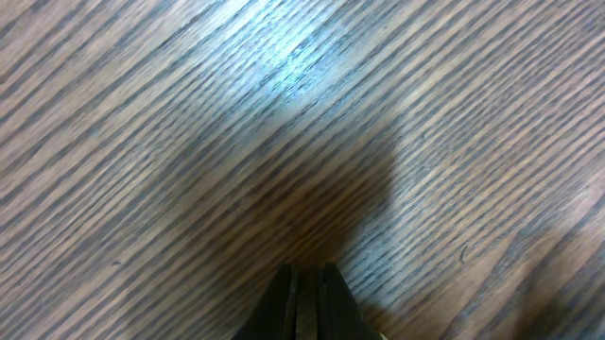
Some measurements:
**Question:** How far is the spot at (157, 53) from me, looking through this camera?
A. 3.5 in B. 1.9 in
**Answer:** A

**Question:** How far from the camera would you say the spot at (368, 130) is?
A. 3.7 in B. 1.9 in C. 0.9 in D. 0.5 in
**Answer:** A

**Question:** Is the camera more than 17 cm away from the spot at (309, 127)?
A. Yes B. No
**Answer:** B

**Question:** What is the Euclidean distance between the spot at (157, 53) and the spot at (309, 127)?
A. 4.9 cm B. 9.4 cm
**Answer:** A

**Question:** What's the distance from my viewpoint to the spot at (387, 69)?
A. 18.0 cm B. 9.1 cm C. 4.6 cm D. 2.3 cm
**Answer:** B

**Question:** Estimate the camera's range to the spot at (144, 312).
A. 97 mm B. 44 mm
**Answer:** A

